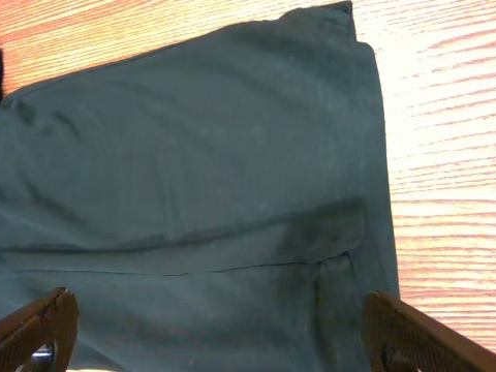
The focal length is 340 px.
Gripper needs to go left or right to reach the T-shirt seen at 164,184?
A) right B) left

B

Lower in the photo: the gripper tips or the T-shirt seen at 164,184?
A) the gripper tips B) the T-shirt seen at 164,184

A

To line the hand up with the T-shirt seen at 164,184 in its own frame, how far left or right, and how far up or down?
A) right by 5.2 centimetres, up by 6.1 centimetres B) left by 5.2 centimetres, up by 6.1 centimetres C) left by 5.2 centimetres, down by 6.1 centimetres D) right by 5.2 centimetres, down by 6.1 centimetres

C

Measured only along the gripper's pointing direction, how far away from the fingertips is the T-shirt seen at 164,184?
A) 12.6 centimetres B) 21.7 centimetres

B

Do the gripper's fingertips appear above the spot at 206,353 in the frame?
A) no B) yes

B

